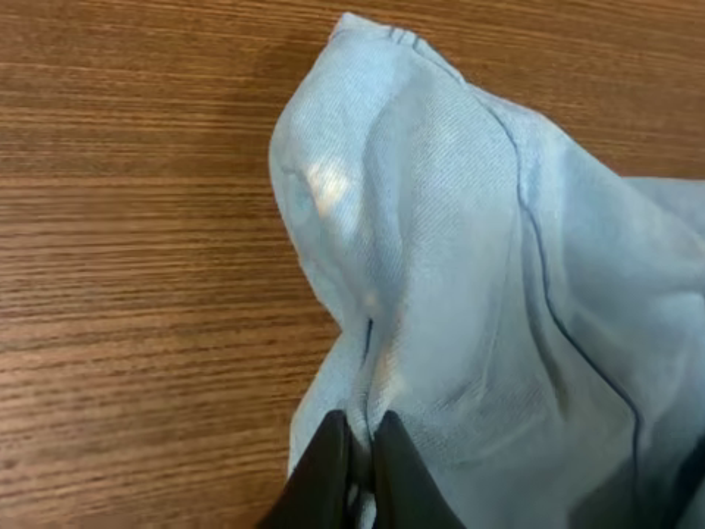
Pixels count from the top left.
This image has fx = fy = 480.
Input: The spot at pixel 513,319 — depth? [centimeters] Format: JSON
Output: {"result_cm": 14.3}
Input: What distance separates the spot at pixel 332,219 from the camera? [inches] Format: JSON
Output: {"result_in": 4.9}
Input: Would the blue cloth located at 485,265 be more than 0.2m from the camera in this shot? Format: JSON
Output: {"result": false}
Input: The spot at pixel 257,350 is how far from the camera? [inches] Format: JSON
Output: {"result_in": 5.1}
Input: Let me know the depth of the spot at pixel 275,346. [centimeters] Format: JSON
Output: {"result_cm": 13.1}
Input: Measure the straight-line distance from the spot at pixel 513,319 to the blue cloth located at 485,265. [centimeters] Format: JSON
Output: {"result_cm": 1.9}
